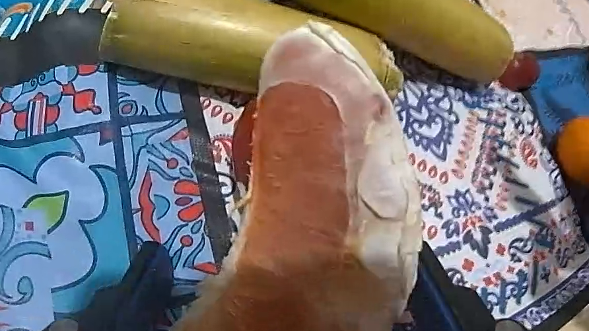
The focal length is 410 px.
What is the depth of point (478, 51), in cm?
15.8
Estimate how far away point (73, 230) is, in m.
0.120
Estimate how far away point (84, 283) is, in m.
0.112
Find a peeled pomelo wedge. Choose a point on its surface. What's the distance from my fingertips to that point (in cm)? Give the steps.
Where the fingertips would meet: pixel (286, 249), depth: about 13.1 cm
Peeled pomelo wedge: pixel (319, 233), depth: about 9.0 cm
Ahead = object depth - fingertip depth = 9.0 - 13.1 = -4.1 cm
Right of the fingertips: about 0.7 cm
Down from the fingertips: about -1.4 cm
Total distance = sqrt(ahead^2 + right^2 + down^2) = sqrt((-4.1)^2 + 0.7^2 + (-1.4)^2) = 4.4 cm
